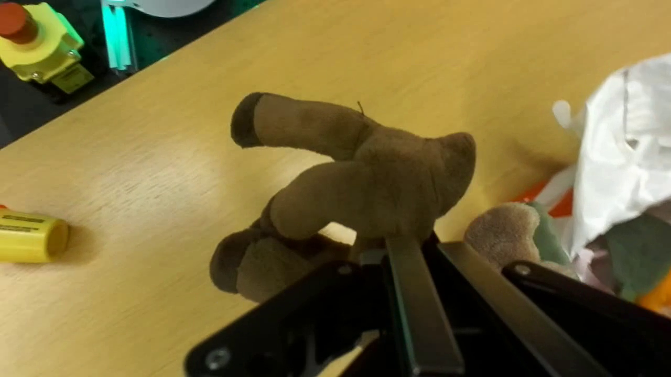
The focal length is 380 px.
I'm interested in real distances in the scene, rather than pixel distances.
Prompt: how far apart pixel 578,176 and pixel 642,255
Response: About 4.3 inches apart.

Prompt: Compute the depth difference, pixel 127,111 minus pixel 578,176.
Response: 2.9 inches.

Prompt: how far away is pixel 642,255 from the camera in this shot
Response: Estimated at 13.0 inches.

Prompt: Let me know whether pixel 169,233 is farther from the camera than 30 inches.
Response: no

